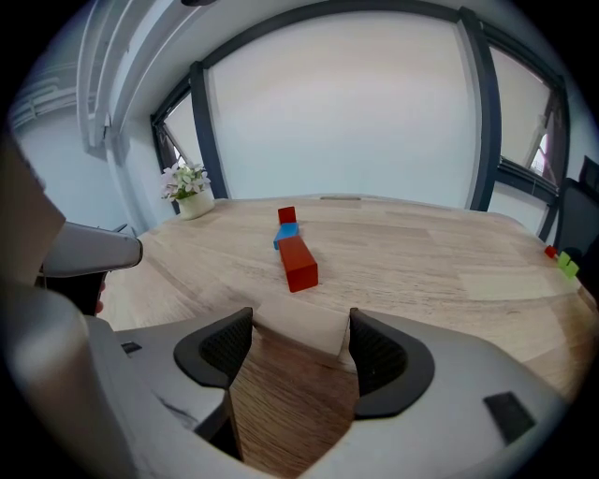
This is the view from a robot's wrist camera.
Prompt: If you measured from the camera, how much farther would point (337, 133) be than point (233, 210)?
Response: Something like 0.160 m.

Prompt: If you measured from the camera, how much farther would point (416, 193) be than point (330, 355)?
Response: Something like 0.511 m.

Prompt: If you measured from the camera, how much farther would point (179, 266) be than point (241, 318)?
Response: Something like 0.106 m.

